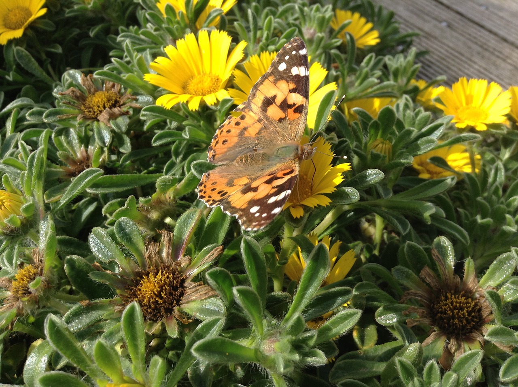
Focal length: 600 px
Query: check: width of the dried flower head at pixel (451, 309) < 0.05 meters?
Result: Yes.
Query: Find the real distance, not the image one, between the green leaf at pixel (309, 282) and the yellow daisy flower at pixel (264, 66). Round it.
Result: About 0.08 meters.
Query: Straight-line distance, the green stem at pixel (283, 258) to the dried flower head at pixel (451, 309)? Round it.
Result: About 0.05 meters.
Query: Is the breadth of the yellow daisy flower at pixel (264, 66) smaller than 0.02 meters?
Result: No.
